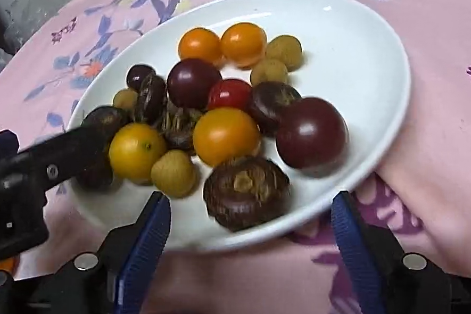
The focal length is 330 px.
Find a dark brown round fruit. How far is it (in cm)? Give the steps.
Location: (313, 130)
Opposite edges: (276, 133), (347, 133)
Size in the image = 347 − 276 = 71 px
Real size ≈ 3.6 cm
Depth = focal length × real size / size in the image = 330 × 3.6 / 71 = 16.7 cm
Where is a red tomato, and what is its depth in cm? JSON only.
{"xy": [230, 91], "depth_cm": 20.7}
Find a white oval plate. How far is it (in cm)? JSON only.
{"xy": [355, 58], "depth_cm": 22.9}
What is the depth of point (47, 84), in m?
0.38
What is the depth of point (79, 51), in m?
0.42
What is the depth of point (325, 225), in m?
0.16
